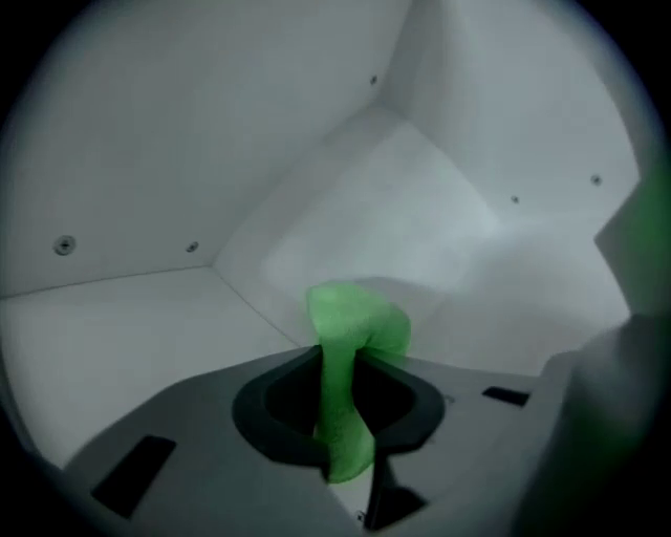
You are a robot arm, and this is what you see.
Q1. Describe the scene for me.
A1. A wrist-type camera looks into a plain white enclosure with angled panels and a few screws. Black gripper fingers at the bottom center are pinching a soft green item that looks like cloth. The edges of the view are dark and rounded, with a blurry greenish patch on the right.

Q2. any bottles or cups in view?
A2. No, none in view

Q3. Along the viewing direction, how far away is point (467, 356)? A rough figure will do. Answer in a sentence.
A3. In this image, the depth of point (467, 356) is roughly 22 centimetres.

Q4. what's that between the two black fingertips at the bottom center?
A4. A soft green piece, looks like cloth

